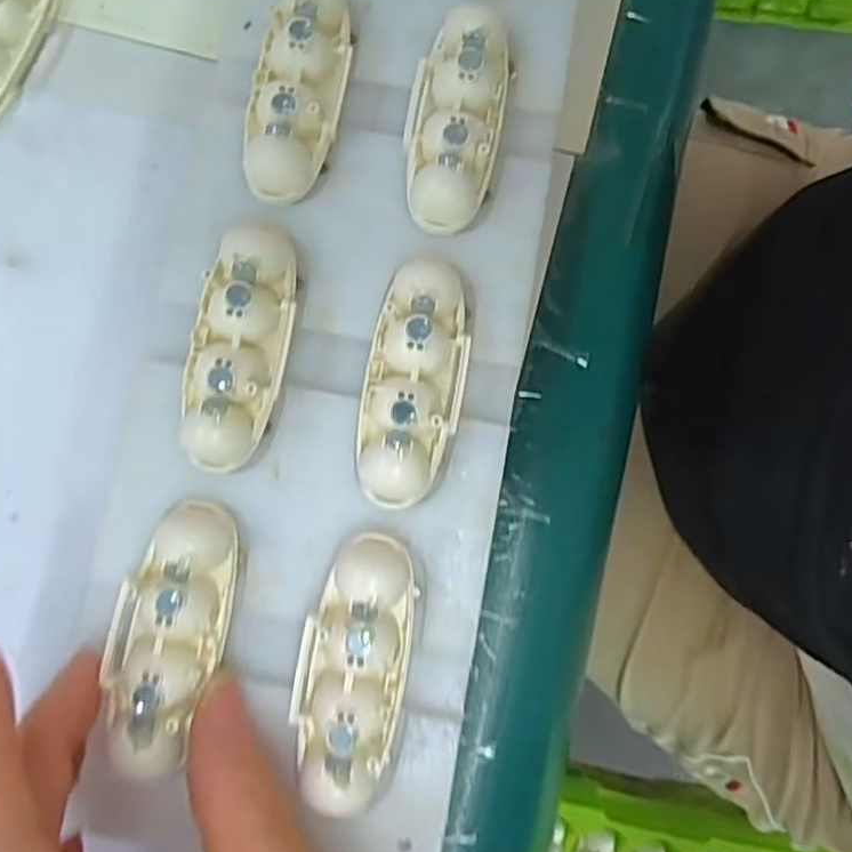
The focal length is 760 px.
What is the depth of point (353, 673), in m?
0.173
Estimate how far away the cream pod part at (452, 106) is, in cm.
20.6
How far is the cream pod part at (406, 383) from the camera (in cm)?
19.3
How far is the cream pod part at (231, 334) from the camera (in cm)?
19.4
